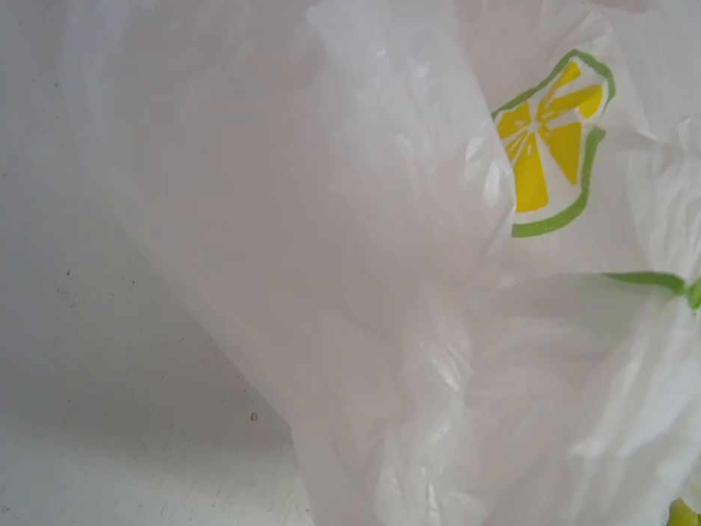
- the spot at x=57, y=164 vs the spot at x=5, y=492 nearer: The spot at x=5, y=492.
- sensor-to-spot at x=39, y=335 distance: 19.6 cm.
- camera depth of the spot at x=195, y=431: 21.4 cm.
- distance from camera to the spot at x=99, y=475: 19.1 cm.
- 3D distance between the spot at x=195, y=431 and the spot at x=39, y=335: 6.8 cm.
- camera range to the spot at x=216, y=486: 21.2 cm.
